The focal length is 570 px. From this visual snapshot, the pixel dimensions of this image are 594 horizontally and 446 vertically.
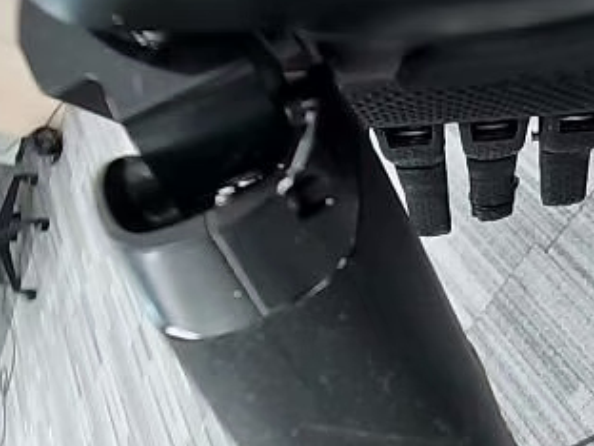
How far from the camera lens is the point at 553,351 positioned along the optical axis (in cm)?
63.1

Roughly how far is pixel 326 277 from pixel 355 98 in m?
0.026

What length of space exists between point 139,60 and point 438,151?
0.090m

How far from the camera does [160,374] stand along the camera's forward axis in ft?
5.173

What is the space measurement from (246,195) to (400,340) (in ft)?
0.073

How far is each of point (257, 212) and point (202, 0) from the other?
0.018m

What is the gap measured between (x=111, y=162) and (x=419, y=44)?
0.112ft

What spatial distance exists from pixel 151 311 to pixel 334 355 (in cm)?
1.9

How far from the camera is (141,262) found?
0.058m

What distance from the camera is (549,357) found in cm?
63.3

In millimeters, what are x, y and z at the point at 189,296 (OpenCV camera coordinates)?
(-10, 7, 58)

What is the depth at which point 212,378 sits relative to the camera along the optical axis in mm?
63

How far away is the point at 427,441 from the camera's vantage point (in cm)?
6.2

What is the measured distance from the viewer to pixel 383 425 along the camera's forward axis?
6.1 centimetres

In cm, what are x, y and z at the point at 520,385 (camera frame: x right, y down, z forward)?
(27.6, 20.2, 66.4)

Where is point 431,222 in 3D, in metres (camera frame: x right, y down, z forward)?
(0.039, -0.001, 0.165)

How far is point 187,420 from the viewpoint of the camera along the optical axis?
1.425 metres

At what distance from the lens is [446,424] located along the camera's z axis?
0.063 metres
